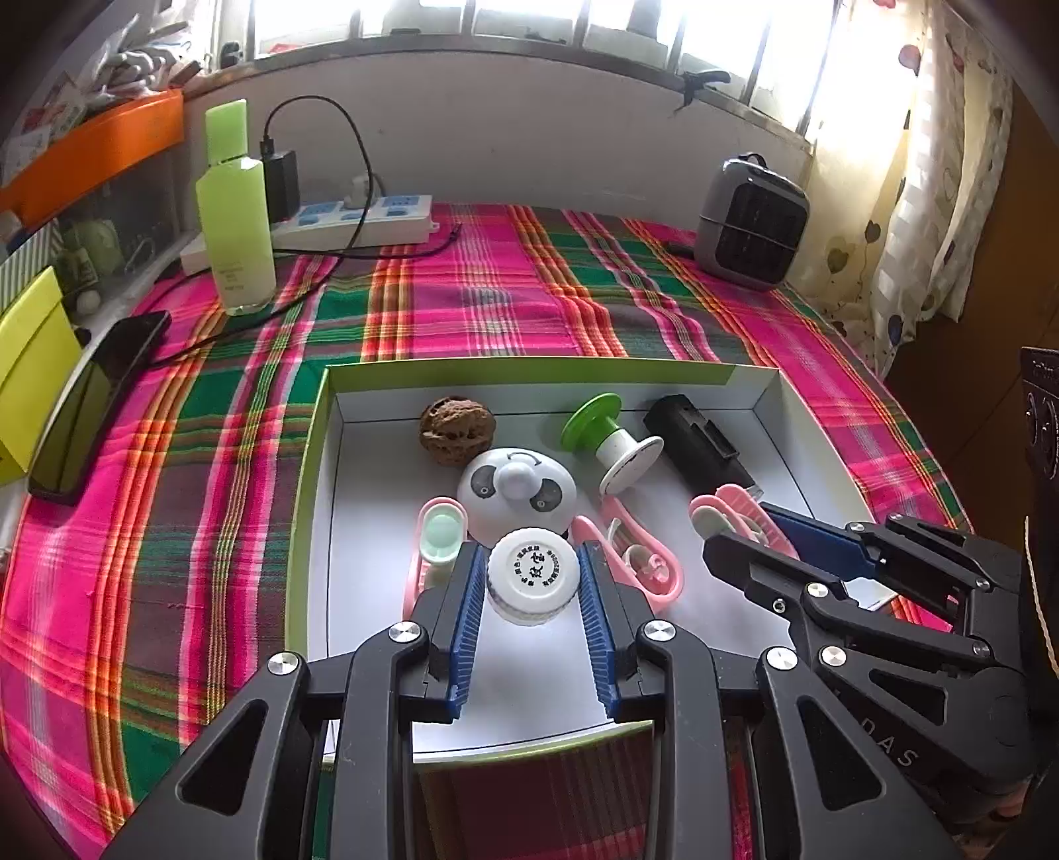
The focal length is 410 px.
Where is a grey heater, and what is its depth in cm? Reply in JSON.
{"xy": [752, 222], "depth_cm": 31.0}
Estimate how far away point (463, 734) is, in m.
0.11
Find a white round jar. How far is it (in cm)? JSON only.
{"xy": [533, 576], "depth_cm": 11.0}
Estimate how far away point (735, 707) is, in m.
0.06
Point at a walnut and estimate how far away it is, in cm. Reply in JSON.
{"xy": [457, 430], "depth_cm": 15.5}
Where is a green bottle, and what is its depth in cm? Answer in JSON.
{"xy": [235, 206], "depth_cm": 17.1}
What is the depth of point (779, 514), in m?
0.14
